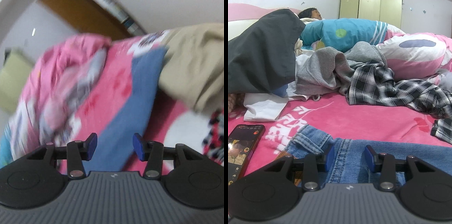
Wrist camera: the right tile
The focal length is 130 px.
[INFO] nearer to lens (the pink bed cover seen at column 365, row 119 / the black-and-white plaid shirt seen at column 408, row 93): the pink bed cover
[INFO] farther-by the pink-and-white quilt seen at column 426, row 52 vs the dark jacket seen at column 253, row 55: 0.183 metres
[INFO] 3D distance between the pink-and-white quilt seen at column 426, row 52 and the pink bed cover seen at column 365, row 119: 0.424 metres
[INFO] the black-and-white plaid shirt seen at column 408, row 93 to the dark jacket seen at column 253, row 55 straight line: 0.436 metres
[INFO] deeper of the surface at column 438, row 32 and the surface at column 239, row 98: the surface at column 438, row 32
